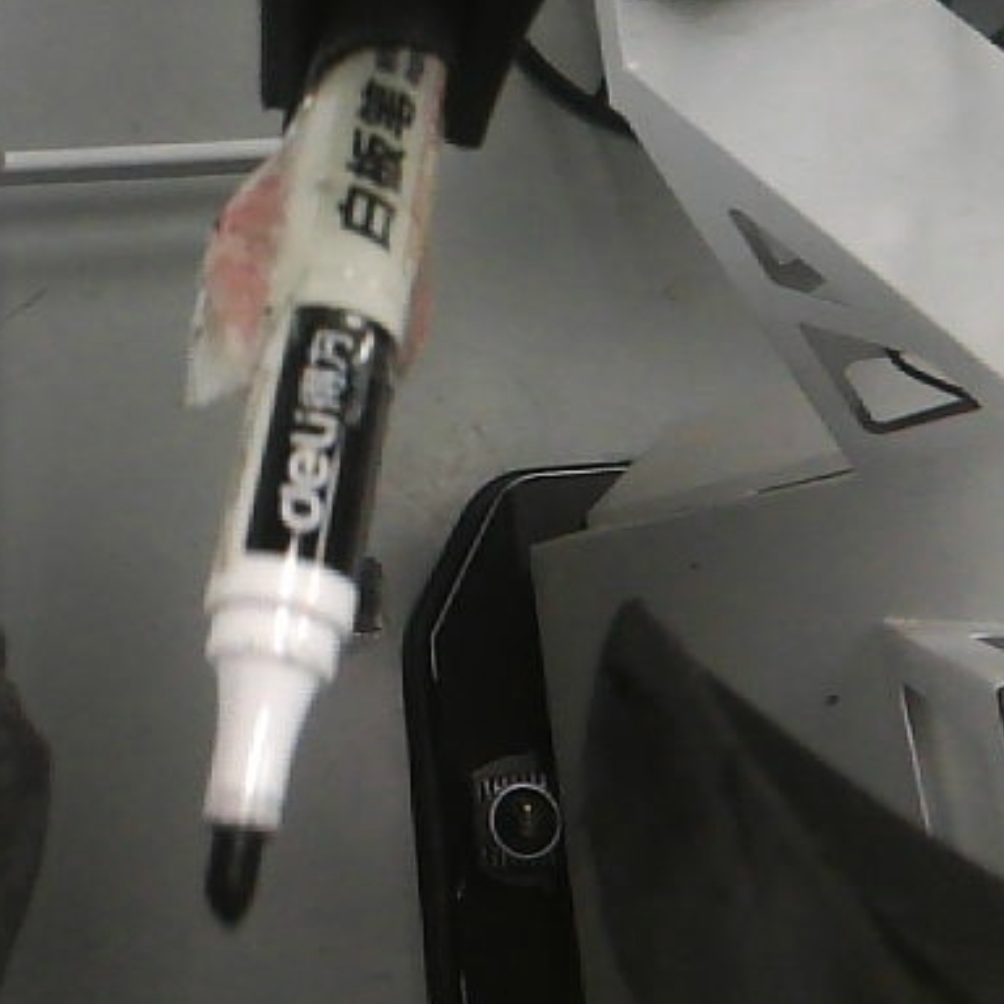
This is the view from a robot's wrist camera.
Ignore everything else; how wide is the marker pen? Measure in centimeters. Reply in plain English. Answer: Somewhere near 1.3 cm.
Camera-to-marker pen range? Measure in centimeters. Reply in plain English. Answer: It's roughly 12.0 cm from the lens.
